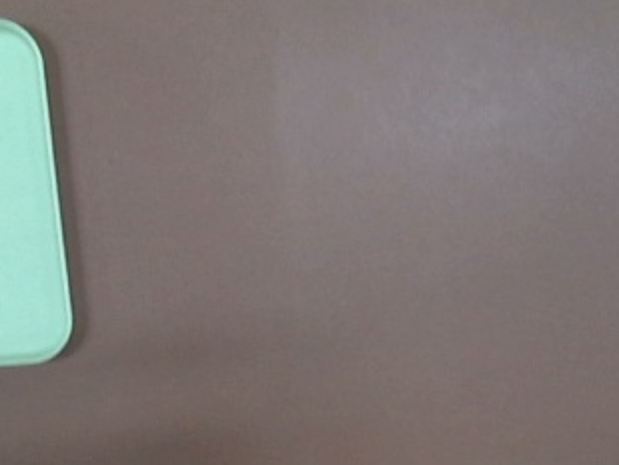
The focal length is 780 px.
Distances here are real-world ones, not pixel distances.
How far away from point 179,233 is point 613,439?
0.391 metres

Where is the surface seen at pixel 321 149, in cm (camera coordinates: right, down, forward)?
(0.9, -6.3, 61.5)

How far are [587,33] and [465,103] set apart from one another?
10.6 centimetres

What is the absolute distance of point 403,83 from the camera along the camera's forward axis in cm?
61.3

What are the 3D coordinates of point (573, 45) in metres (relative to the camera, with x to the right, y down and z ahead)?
(0.203, -0.142, 0.611)

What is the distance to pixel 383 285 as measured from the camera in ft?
2.029

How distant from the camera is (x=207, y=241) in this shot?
2.026 ft

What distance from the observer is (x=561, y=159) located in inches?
24.19

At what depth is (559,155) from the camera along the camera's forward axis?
0.614 m

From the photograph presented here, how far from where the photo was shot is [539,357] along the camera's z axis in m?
0.620

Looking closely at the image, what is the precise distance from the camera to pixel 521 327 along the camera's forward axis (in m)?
0.619

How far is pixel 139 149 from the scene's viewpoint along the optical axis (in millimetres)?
615

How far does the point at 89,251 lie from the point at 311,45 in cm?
23.7

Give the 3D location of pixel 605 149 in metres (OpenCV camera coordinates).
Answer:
(0.231, -0.064, 0.614)

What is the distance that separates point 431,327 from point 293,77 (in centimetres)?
22.4

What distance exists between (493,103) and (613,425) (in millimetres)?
279

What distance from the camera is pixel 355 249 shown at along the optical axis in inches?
24.32

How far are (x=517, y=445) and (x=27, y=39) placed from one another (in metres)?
0.504
